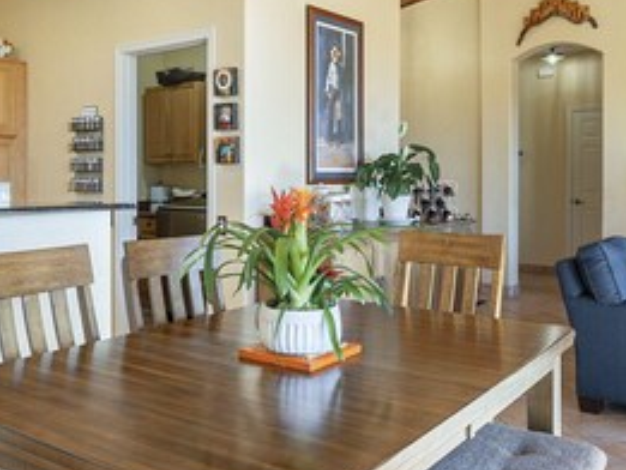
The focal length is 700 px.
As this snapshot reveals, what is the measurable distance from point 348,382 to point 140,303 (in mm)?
891

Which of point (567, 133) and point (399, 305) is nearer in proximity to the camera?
point (399, 305)

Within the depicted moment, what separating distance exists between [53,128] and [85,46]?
68 cm

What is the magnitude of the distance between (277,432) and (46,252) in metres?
0.99

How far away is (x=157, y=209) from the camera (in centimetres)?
578

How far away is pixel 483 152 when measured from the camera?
7.00 m

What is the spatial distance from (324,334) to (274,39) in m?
2.65

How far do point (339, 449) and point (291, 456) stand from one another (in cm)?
8

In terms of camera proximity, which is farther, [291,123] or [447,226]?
[447,226]

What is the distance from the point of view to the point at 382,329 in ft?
6.71

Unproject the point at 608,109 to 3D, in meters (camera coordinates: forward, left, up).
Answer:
(6.36, -2.71, 1.17)

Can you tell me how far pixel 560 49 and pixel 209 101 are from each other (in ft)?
14.3

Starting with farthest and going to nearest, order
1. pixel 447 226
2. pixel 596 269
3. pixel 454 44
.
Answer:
pixel 454 44, pixel 447 226, pixel 596 269

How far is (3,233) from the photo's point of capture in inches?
106

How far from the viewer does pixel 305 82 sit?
419 centimetres

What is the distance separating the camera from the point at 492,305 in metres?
2.25

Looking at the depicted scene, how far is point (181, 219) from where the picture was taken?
571 cm

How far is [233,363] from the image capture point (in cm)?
170

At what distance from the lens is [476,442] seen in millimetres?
1942

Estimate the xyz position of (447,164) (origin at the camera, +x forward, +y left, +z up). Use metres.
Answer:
(7.42, -1.43, 0.78)

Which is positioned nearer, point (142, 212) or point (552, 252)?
point (142, 212)

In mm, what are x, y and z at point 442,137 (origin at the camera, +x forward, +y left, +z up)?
(7426, -1387, 1061)

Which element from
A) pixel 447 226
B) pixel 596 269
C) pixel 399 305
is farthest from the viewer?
pixel 447 226
